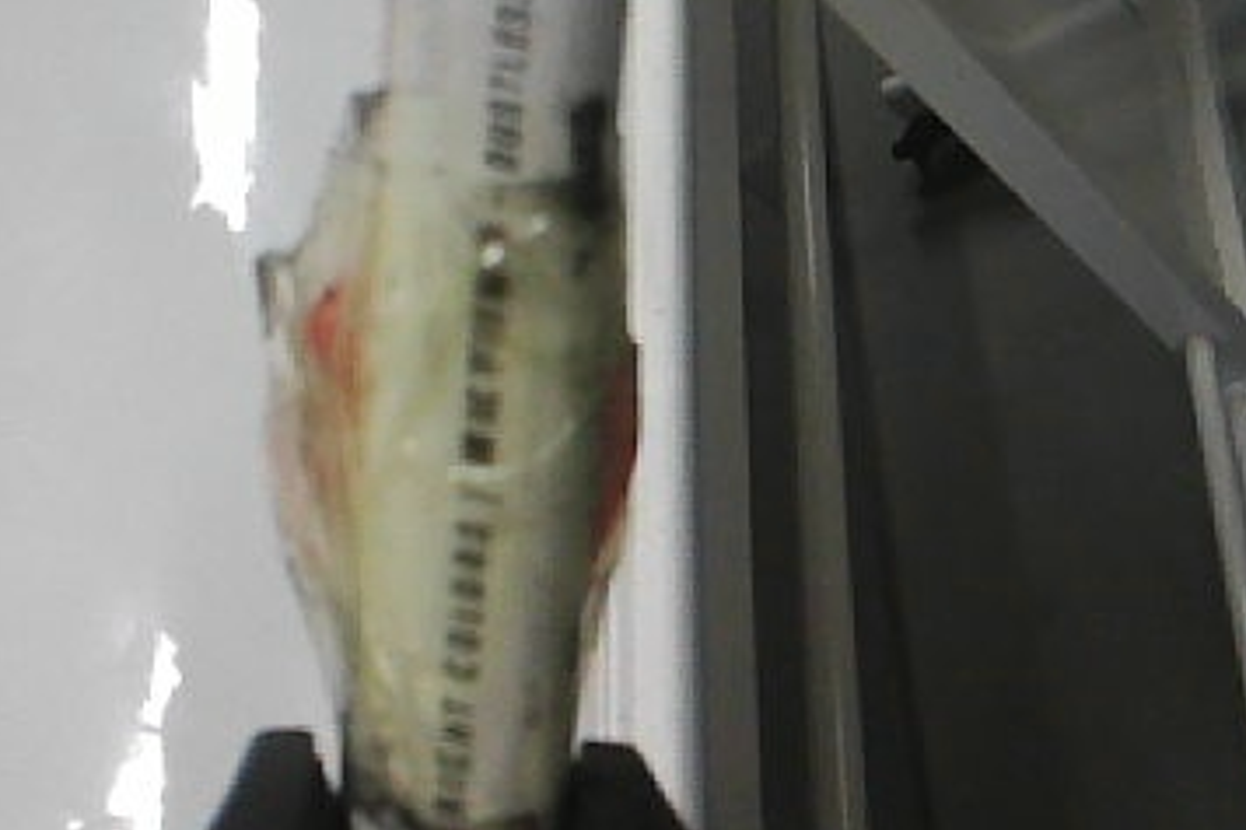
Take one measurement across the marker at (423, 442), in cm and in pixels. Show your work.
Actual span ~ 2.4 cm
Opposite edges: (270, 439), (631, 447)
Span in the image = sqrt((631 - 270)**2 + (447 - 439)**2) = 361 px
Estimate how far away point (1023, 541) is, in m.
1.083
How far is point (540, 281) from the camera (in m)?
0.100
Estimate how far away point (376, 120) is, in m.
0.102
